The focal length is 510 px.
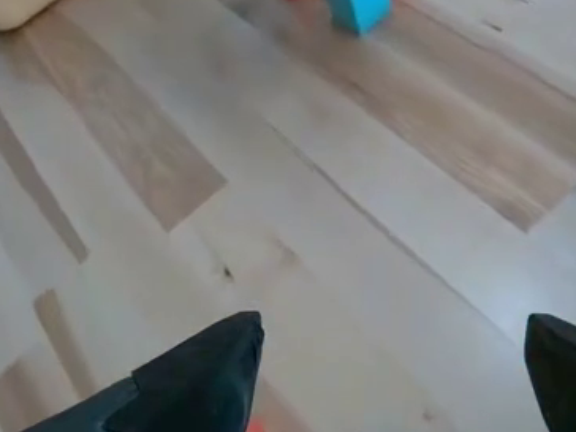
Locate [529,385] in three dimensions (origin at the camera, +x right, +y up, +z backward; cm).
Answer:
(10.2, -7.2, -20.3)

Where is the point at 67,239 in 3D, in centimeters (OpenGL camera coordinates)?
(-13.7, -1.6, -33.7)

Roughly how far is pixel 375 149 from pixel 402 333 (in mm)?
109

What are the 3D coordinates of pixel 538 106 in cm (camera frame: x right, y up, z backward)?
(13.7, 6.0, -26.9)

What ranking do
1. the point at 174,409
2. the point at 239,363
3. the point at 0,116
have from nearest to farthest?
the point at 174,409
the point at 239,363
the point at 0,116

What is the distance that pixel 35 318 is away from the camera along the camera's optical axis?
0.32m

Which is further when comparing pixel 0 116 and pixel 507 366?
pixel 0 116

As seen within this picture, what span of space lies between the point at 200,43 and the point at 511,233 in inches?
10.47

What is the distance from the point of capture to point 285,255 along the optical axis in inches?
10.90

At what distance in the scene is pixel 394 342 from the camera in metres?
0.23

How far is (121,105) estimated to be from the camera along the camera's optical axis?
38.6 centimetres

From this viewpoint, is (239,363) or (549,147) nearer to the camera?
(239,363)

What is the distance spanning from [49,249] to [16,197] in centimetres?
6.1

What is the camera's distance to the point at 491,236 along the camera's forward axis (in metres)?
0.24

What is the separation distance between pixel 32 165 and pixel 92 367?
0.17 meters

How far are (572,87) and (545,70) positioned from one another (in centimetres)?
1.9

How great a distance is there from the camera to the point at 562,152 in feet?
0.82

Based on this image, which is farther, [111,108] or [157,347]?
[111,108]

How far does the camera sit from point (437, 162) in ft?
0.90

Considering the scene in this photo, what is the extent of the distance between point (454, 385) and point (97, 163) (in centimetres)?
27.2

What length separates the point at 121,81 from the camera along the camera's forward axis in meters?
0.40

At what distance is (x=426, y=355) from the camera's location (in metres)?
0.23

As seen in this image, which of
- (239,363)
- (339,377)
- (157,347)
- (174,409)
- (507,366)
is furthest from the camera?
(157,347)
